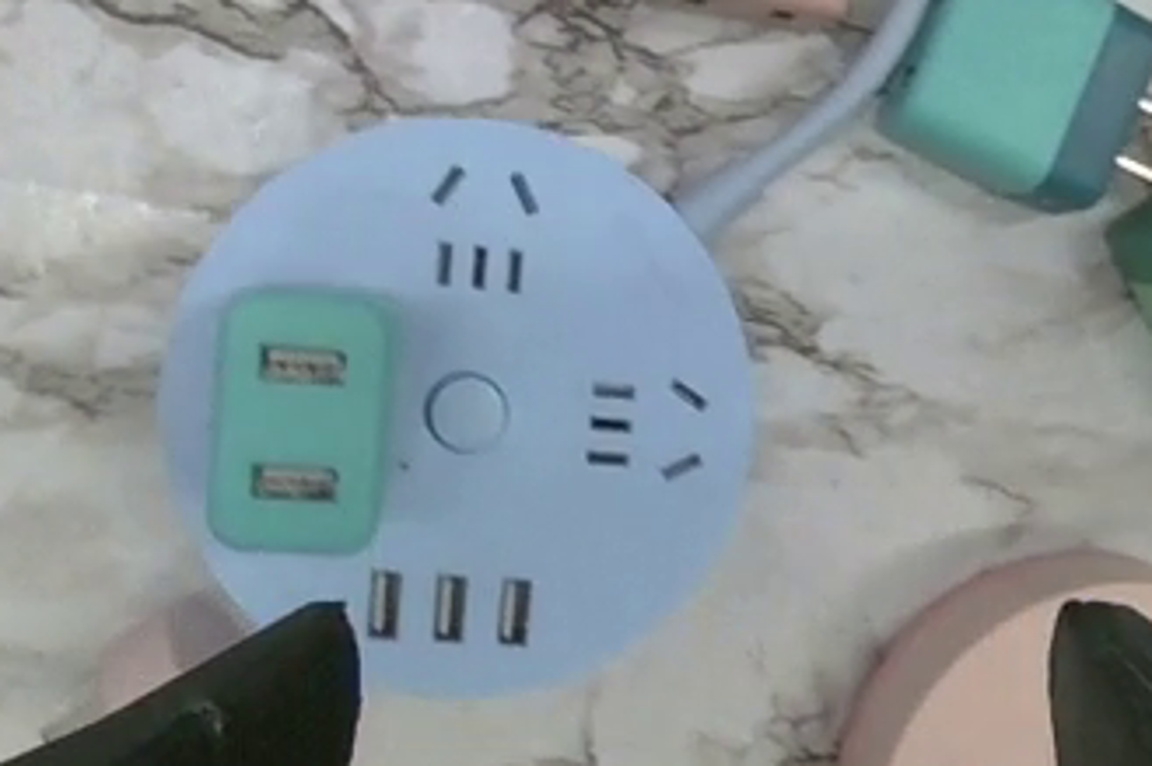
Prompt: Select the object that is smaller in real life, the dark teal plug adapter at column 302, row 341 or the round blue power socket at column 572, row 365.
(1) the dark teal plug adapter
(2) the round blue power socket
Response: 1

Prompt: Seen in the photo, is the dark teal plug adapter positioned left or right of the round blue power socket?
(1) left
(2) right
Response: 1

